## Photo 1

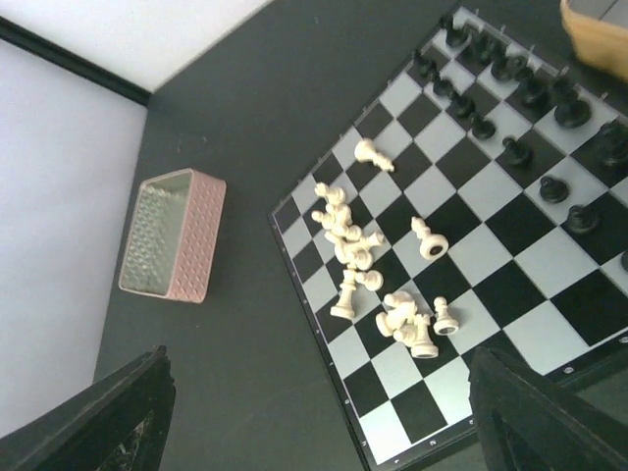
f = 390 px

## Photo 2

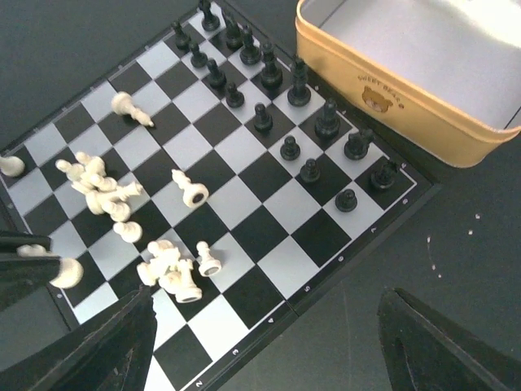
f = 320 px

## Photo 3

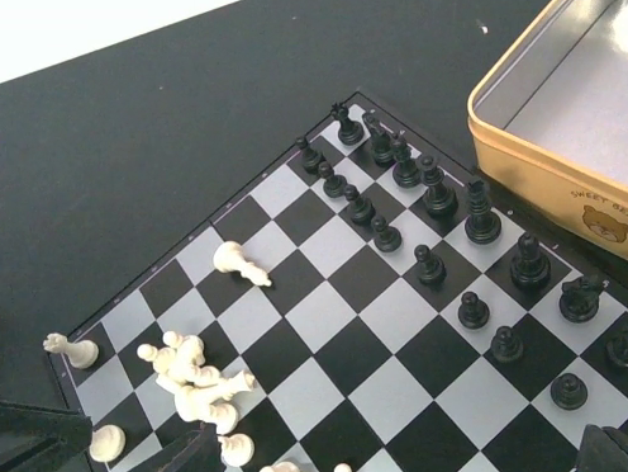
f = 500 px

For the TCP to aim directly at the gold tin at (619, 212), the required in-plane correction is 10 cm right and 0 cm up.
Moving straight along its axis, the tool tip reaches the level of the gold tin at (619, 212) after 15 cm.
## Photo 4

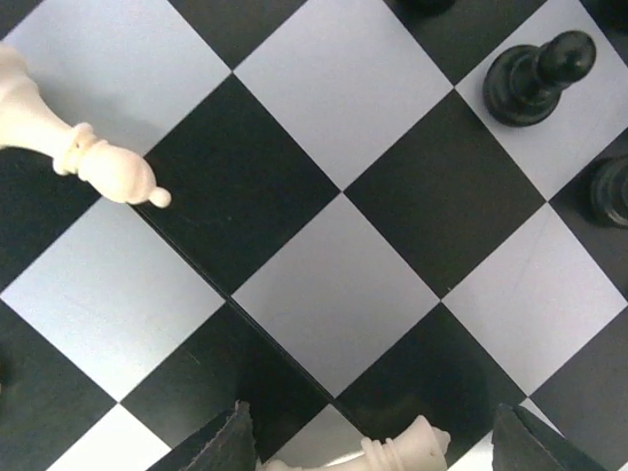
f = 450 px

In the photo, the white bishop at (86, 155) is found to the left of the gripper.
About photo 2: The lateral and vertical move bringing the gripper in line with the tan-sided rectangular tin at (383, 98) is 9 cm right and 3 cm up.
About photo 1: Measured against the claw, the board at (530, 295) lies right.
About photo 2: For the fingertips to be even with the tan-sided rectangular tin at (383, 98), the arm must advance 18 cm.
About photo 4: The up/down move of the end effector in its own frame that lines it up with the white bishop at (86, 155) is 6 cm up.
